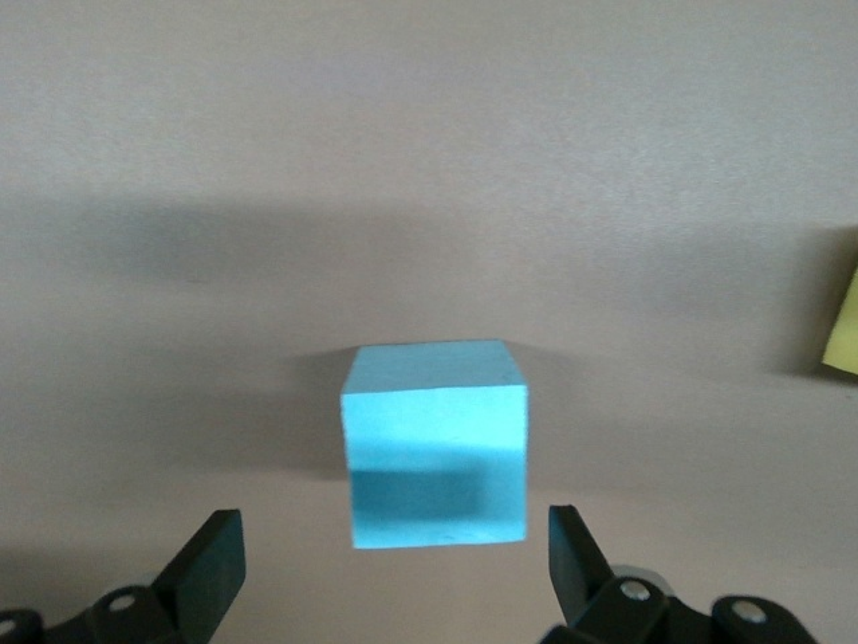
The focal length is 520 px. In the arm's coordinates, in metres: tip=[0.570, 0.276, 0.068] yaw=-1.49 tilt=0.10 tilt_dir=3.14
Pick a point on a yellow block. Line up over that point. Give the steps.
Yellow block: at (838, 342)
Spot straight below the gripper: (400, 489)
Offset right in the image: about 0.187 m
Offset up in the image: about 0.037 m
Image right, in the arm's axes = (cos(yaw), sin(yaw)) = (cos(-1.49), sin(-1.49)) = (0.081, -0.997)
Image up, in the arm's axes = (-sin(yaw), cos(yaw)) = (0.997, 0.081)
Move = offset right * image right + offset up * image up = 0.187 * (0.081, -0.997) + 0.037 * (0.997, 0.081) = (0.052, -0.183) m
Target = tip + move = (0.570, 0.276) + (0.052, -0.183) = (0.622, 0.093) m
Distance to move = sqrt(0.052^2 + (-0.183)^2) = 0.190 m
Lined up already (within 0.02 m)? 0.190 >= 0.02, so no
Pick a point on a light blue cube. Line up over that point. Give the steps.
Light blue cube: at (433, 409)
Spot straight below the gripper: (400, 489)
Offset right in the image: about 0.011 m
Offset up in the image: about 0.029 m
Image right, in the arm's axes = (cos(yaw), sin(yaw)) = (cos(-1.49), sin(-1.49)) = (0.081, -0.997)
Image up, in the arm's axes = (-sin(yaw), cos(yaw)) = (0.997, 0.081)
Move = offset right * image right + offset up * image up = 0.011 * (0.081, -0.997) + 0.029 * (0.997, 0.081) = (0.030, -0.009) m
Target = tip + move = (0.570, 0.276) + (0.030, -0.009) = (0.600, 0.267) m
Distance to move = sqrt(0.030^2 + (-0.009)^2) = 0.031 m
Lined up already (within 0.02 m)? 0.031 >= 0.02, so no
